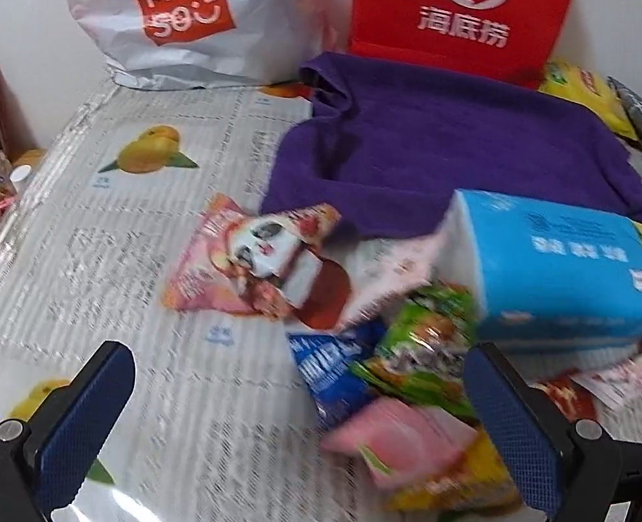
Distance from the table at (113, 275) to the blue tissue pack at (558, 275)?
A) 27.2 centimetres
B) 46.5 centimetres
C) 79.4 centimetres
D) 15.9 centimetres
A
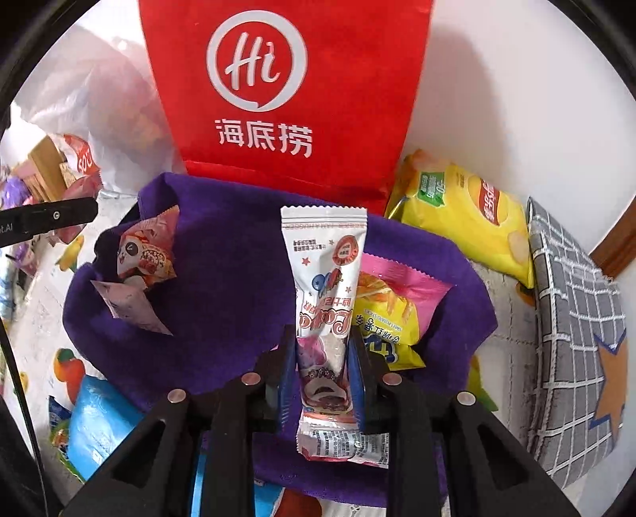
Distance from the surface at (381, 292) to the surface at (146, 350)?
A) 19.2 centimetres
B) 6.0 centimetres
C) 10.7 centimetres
A
